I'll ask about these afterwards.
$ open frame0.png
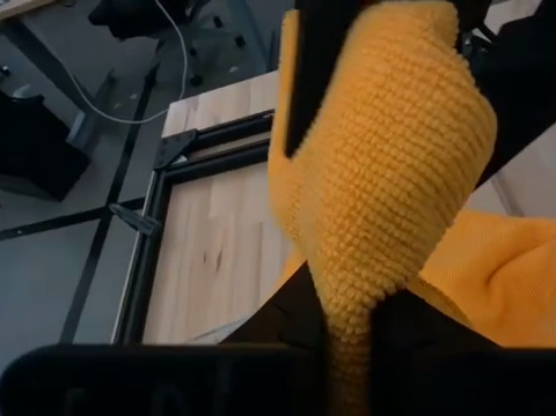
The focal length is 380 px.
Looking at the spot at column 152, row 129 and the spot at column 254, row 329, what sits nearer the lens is the spot at column 254, row 329.
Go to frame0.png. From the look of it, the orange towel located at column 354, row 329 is seventy-one millimetres from the camera.
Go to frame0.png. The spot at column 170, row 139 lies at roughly five hundred thirty-seven millimetres from the camera.
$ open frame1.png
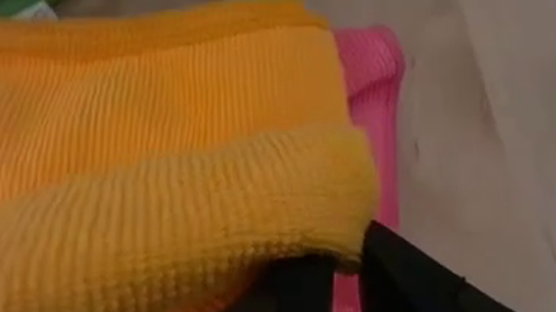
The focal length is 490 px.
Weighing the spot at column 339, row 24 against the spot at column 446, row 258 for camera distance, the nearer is the spot at column 446, row 258.
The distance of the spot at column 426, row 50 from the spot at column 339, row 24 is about thirty-six millimetres.
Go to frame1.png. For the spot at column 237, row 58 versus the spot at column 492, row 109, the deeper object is the spot at column 492, row 109.
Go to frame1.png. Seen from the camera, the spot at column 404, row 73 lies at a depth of one hundred eighty-nine millimetres.
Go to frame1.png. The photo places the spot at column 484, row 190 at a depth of one hundred seventy-three millimetres.
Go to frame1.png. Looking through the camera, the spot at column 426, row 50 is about one hundred ninety-one millimetres away.
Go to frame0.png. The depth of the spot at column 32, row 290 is one thousand seven hundred fifteen millimetres.
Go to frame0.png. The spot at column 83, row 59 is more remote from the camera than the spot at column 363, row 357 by two thousand five hundred ninety-three millimetres.
